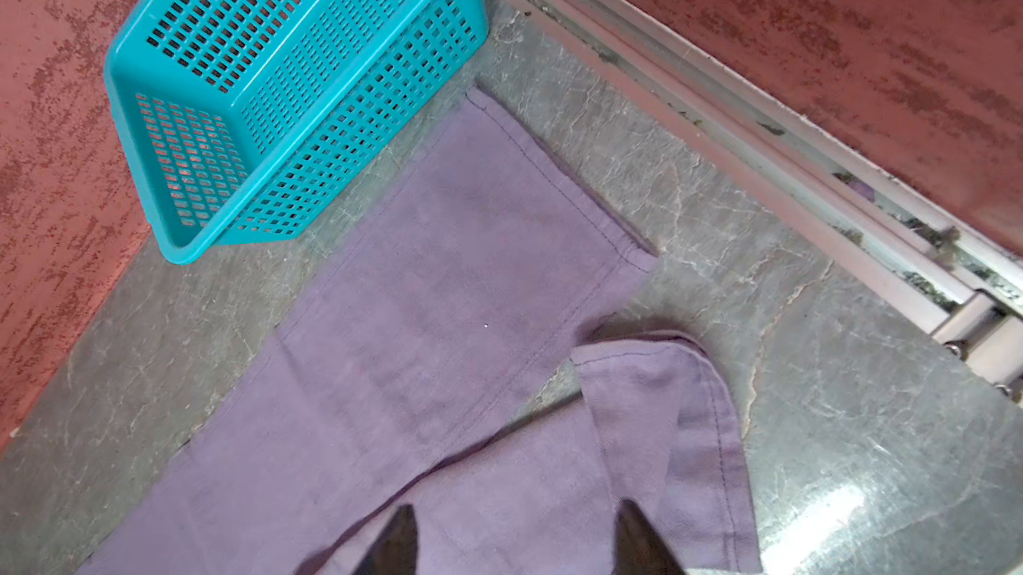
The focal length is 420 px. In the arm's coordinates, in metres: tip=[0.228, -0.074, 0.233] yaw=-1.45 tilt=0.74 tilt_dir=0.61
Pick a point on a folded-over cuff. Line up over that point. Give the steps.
Folded-over cuff: pixel (666, 420)
Going straight down, the gripper lands at: (631, 419)
Error right in the picture ≈ 0.023 m
Error up in the picture ≈ 0.000 m
Picture right, in the arm's axes = (cos(yaw), sin(yaw)) = (cos(-1.45), sin(-1.45)) = (0.121, -0.993)
Picture up, in the arm's axes = (-sin(yaw), cos(yaw)) = (0.993, 0.121)
Move = error right × picture right + error up × picture up = 0.023 × (0.121, -0.993) + 0.000 × (0.993, 0.121) = (0.003, -0.023) m
Target = tip + move = (0.228, -0.074) + (0.003, -0.023) = (0.231, -0.097) m
Length of the move = √(0.003² + (-0.023)²) = 0.023 m
Lined up already (within 0.02 m)? 0.023 ≥ 0.02, so no
